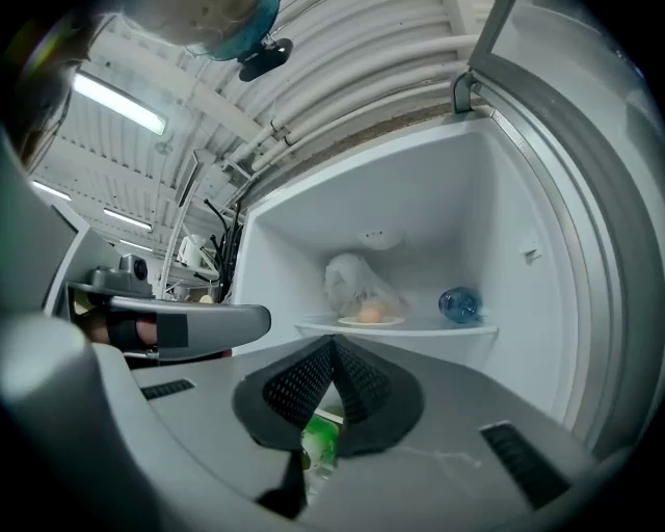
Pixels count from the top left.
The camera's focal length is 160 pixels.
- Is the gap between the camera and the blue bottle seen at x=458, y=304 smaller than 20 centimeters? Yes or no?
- no
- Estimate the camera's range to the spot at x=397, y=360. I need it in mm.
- ~70 millimeters
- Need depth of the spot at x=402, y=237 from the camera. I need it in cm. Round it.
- ~36 centimeters
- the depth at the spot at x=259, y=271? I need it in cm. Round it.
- ~32 centimeters
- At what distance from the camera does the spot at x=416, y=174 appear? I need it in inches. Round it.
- ~7 inches
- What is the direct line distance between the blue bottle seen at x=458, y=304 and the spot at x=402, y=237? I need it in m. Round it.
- ~0.20 meters
